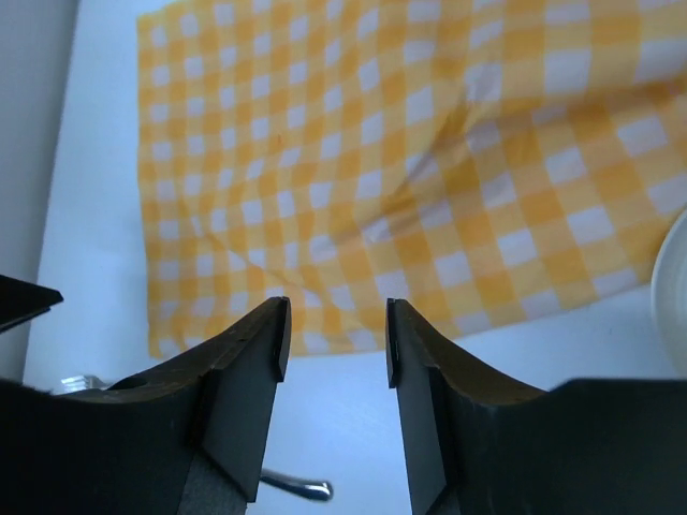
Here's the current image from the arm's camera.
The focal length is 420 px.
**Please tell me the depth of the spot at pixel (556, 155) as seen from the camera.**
32.6 cm

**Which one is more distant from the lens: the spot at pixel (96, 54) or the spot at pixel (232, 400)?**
The spot at pixel (96, 54)

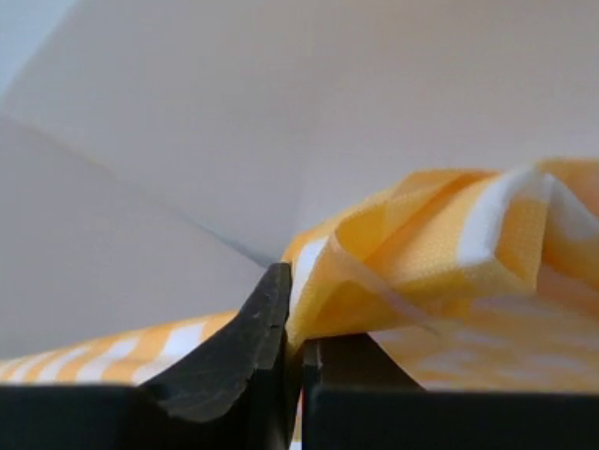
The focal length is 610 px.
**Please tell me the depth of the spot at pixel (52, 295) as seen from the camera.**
88.6 cm

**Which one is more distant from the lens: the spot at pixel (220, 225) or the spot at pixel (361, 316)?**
The spot at pixel (220, 225)

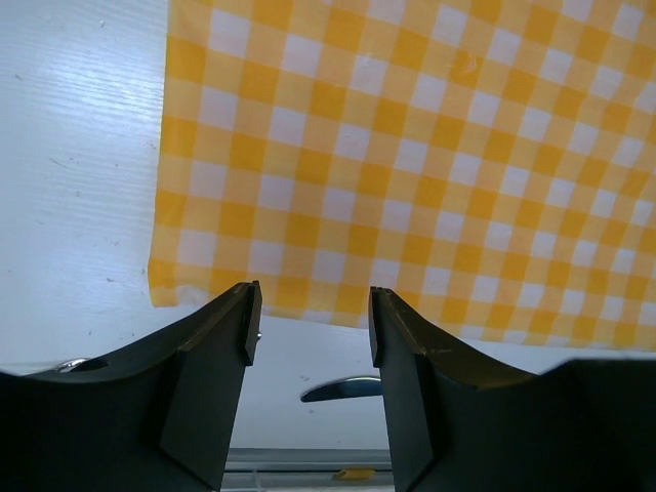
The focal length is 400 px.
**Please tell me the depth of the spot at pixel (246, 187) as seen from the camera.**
30.4 cm

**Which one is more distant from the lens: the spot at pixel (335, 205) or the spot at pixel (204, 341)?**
The spot at pixel (335, 205)

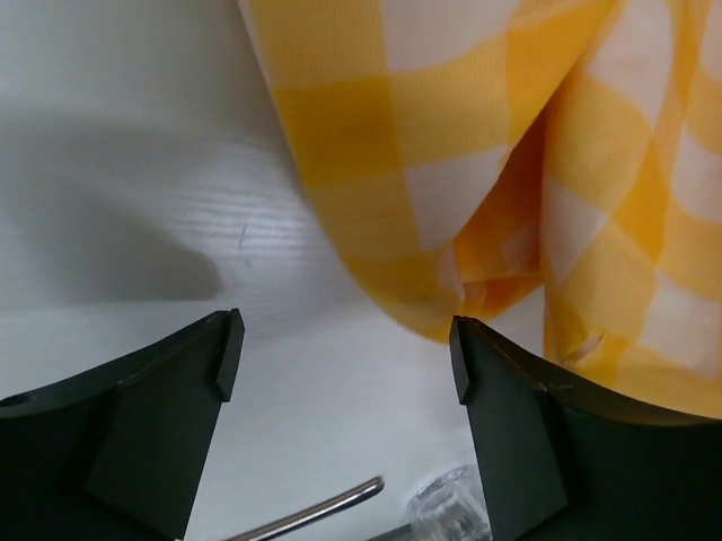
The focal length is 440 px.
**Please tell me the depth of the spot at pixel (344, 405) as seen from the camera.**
23.1 cm

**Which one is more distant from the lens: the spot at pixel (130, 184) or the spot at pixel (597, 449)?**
The spot at pixel (130, 184)

